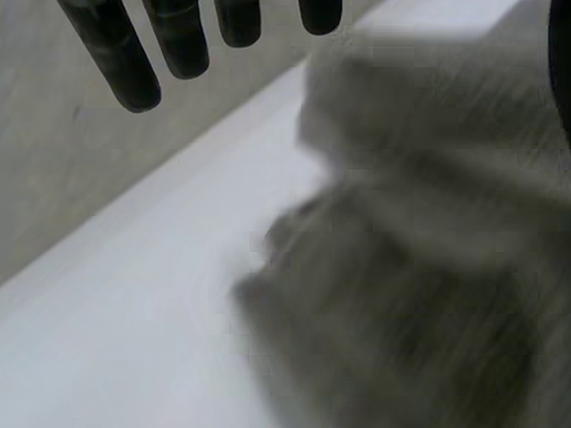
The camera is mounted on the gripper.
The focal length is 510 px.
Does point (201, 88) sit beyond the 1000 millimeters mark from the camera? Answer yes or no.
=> No
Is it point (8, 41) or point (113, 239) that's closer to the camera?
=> Point (113, 239)
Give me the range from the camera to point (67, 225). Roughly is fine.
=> 599 millimeters
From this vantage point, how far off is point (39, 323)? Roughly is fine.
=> 379 millimeters
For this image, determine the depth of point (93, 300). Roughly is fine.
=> 350 millimeters
